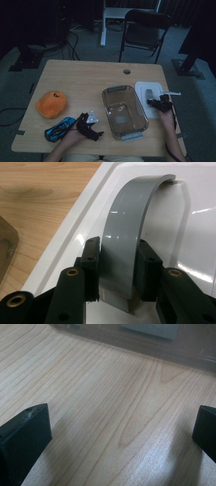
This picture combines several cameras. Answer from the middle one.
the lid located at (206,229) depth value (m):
0.122
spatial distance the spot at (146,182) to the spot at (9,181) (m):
0.266
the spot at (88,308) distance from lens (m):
0.105
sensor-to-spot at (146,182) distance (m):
0.095
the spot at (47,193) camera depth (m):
0.205
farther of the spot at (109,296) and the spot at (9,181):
spot at (9,181)
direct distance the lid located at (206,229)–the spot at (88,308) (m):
0.112
